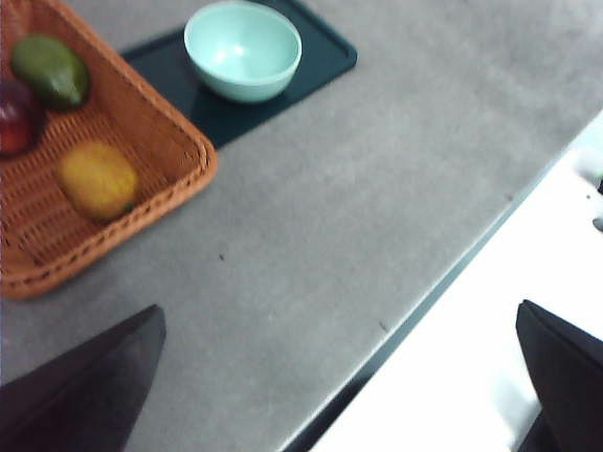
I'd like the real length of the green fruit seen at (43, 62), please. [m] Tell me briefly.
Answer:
It measures roughly 0.077 metres.
